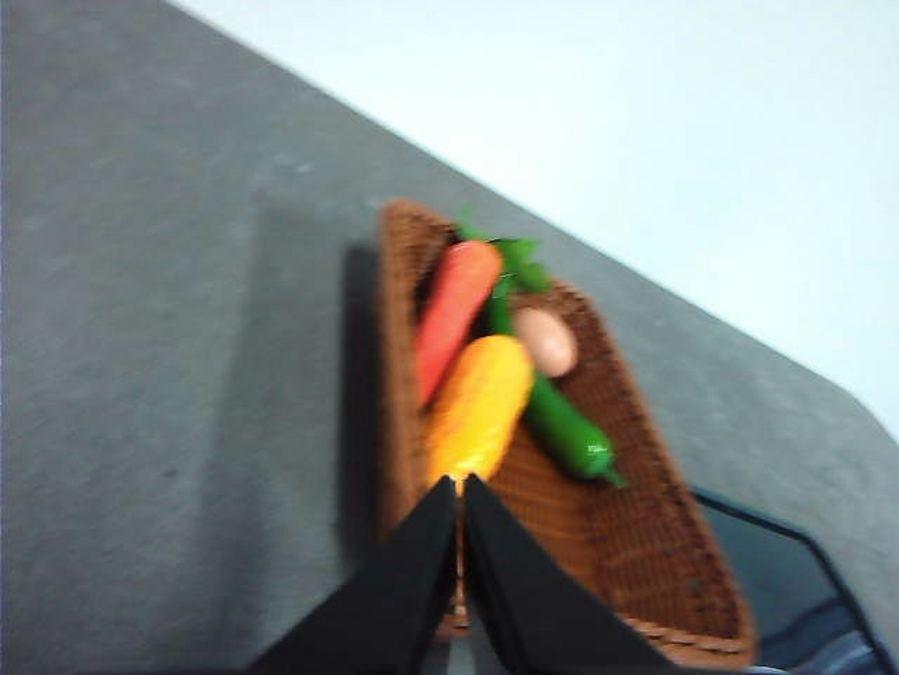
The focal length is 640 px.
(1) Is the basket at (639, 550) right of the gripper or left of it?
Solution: right
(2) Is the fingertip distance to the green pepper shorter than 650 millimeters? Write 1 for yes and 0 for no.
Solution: 1
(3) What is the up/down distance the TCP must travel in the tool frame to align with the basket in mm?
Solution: down 167 millimeters
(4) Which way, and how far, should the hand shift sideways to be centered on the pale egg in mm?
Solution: right 61 millimeters
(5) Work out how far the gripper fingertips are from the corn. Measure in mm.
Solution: 201 millimeters
